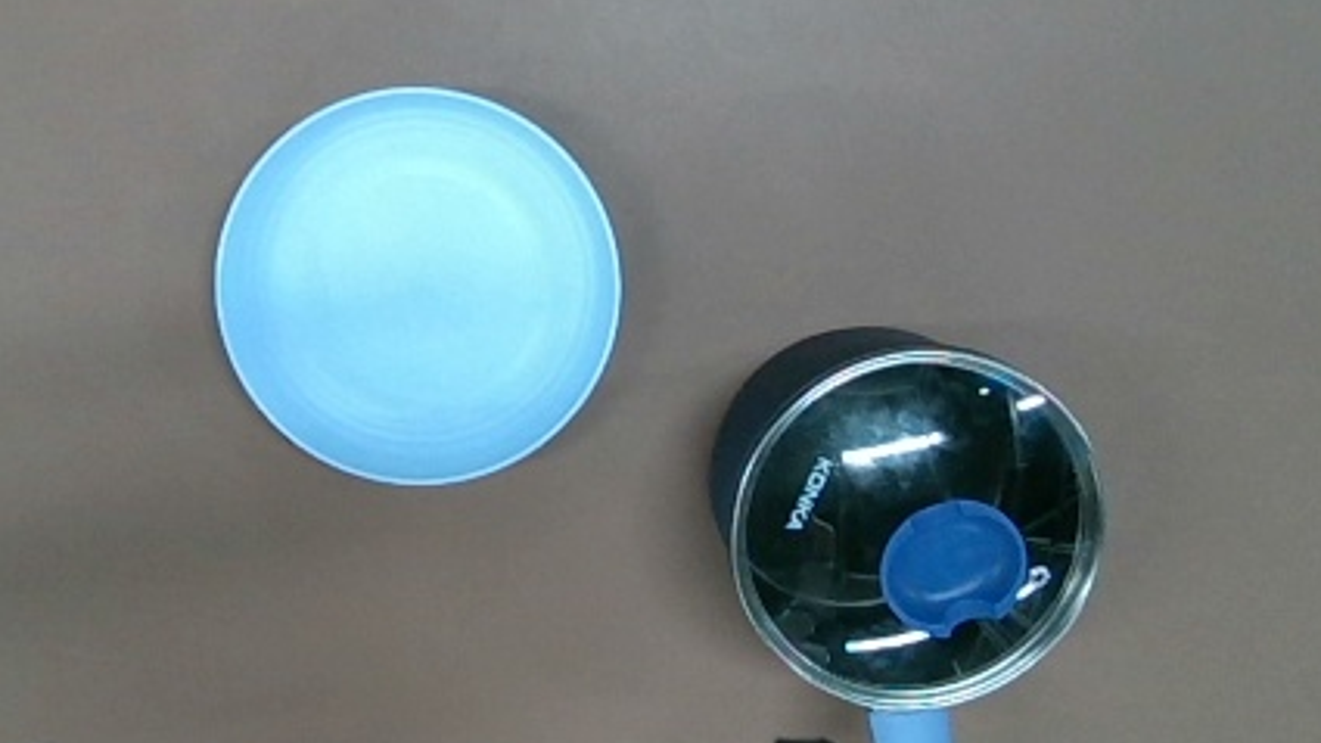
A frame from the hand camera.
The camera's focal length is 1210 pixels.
**Width of the pale blue plate please.**
roughly 20.2 centimetres

